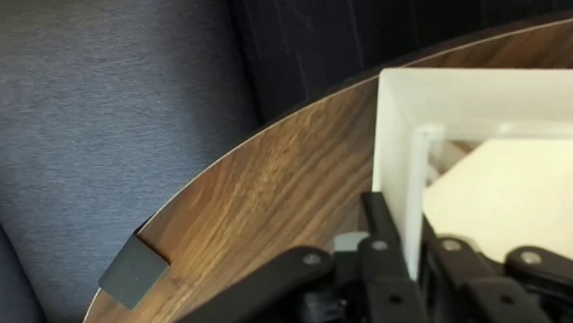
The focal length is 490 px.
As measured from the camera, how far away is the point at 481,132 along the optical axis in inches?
4.86

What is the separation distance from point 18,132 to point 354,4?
846 millimetres

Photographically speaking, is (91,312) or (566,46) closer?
(566,46)

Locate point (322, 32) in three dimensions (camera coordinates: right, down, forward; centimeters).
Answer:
(9.6, -33.6, 126.9)

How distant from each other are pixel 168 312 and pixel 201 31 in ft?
2.780

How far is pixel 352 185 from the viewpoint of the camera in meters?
0.241

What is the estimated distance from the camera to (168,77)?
3.328 ft

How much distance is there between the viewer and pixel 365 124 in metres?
0.225

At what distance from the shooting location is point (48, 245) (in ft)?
4.087

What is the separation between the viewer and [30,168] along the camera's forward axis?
3.790 feet

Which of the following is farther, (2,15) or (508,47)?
(2,15)

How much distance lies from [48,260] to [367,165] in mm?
1249

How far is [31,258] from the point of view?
128.1 centimetres

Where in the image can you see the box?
[538,97]

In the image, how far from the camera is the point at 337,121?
0.228 m

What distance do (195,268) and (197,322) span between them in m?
0.206

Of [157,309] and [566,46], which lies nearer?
[566,46]

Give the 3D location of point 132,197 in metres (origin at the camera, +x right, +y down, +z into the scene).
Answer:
(-0.350, 0.082, 1.123)
